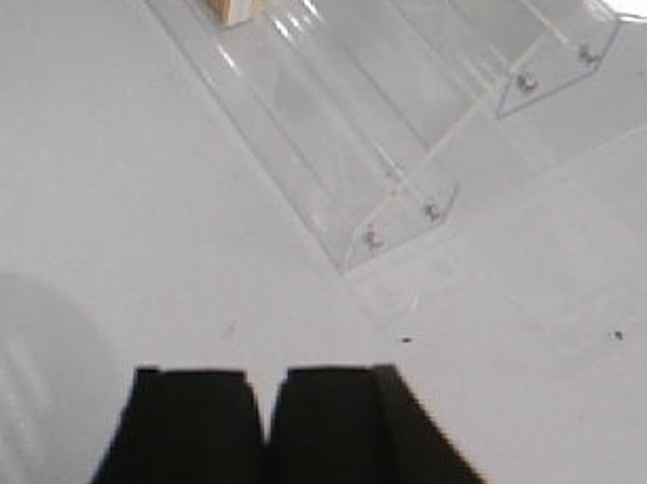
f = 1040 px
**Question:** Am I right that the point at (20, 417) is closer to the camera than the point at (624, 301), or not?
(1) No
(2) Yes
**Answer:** 2

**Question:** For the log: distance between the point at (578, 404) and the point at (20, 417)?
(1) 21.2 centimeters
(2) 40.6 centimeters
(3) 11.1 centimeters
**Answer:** 1

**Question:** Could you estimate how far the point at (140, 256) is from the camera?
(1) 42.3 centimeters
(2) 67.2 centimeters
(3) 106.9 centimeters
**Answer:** 1

